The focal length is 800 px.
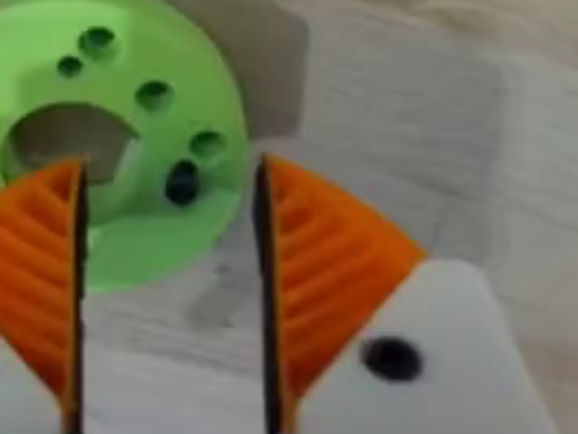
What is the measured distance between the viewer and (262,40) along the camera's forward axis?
206 millimetres

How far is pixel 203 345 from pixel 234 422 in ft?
0.129

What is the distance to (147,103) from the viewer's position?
0.192 m

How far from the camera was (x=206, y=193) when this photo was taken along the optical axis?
208mm

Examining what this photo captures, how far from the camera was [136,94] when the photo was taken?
18.9cm

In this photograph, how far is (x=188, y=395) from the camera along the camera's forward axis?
0.282 meters

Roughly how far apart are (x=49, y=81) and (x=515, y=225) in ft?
0.480

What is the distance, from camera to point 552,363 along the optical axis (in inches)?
11.46

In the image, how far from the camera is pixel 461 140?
233 mm

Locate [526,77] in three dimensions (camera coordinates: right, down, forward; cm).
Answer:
(6.2, -3.8, 22.4)

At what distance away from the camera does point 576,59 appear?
0.222 meters

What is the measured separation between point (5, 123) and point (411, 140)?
0.366 feet

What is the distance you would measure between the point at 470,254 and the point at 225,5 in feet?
0.367

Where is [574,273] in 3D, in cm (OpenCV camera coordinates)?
(8.7, 1.7, 26.8)

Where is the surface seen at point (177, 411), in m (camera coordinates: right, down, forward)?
(-0.040, 0.068, 0.286)

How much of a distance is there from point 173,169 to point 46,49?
0.045 m

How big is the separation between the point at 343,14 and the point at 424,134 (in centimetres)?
4.4

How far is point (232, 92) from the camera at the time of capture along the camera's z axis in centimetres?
19.5
